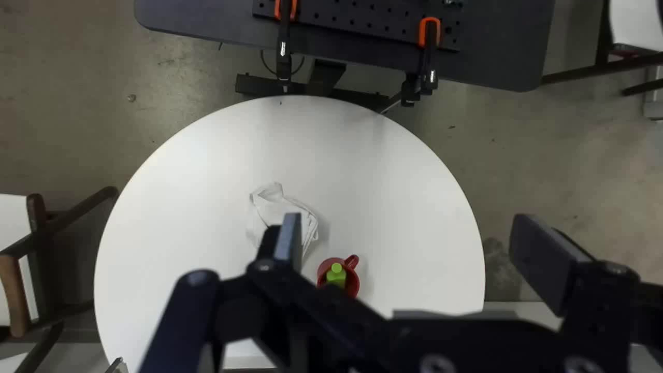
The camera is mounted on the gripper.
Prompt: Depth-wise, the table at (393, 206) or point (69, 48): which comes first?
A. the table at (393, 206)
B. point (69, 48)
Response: A

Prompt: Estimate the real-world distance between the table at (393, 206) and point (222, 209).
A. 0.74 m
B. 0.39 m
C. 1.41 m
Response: B

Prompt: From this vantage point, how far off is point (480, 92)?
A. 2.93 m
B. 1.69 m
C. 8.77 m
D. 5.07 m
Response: B

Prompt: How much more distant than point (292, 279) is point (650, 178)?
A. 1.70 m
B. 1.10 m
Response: A

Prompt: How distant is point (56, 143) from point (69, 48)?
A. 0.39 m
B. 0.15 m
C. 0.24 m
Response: A

